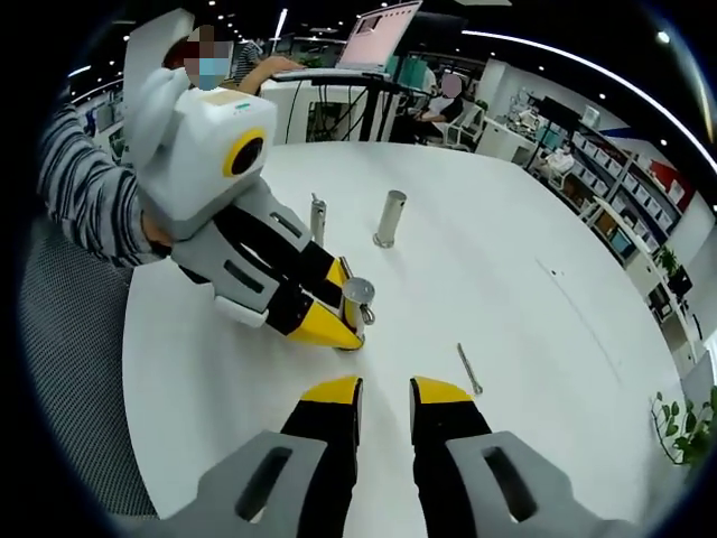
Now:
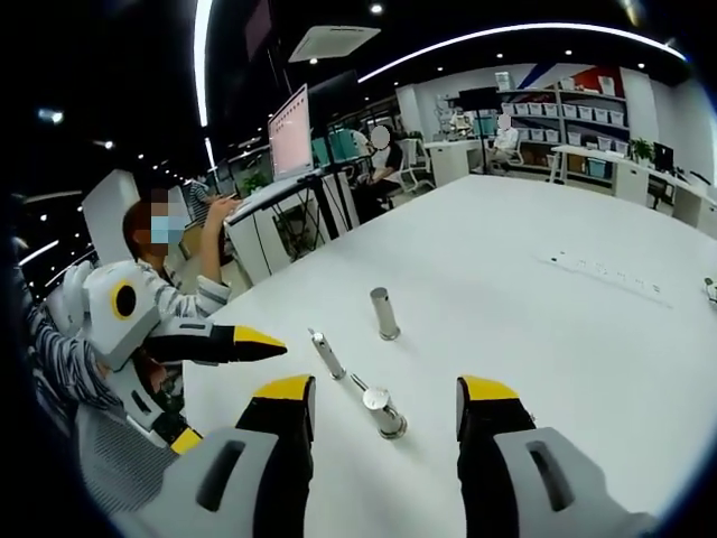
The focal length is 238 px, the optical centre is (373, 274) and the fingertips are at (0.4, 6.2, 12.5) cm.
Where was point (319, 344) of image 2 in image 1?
[317, 210]
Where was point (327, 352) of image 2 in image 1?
[320, 223]
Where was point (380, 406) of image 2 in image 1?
[358, 301]
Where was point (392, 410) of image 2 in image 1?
[370, 312]
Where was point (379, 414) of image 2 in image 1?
[352, 306]
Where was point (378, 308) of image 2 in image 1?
[388, 209]
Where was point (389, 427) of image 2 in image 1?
[356, 324]
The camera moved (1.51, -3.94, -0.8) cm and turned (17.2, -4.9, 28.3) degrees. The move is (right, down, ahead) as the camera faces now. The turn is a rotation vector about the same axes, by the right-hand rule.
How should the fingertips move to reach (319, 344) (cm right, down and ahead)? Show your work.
Match in image 1: (317, 210)
Lens distortion: too large to triangulate
Depth by eye ≈ 21.6 cm
Right of the camera ≈ -5.1 cm
Down from the camera ≈ 6.7 cm
Offset = (right, down, depth) − fingertips = (-5.1, 6.7, 21.6) − (0.4, 6.2, 12.5) = (-5.5, 0.5, 9.1) cm
Between the fingers? no
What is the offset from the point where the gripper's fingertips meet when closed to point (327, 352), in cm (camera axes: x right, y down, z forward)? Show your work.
Match in image 1: (320, 223)
Lens distortion: too large to triangulate
Depth by eye ≈ 22.4 cm
Right of the camera ≈ -4.6 cm
Down from the camera ≈ 7.8 cm
Offset = (right, down, depth) − fingertips = (-4.6, 7.8, 22.4) − (0.4, 6.2, 12.5) = (-5.0, 1.6, 9.9) cm
Between the fingers? no
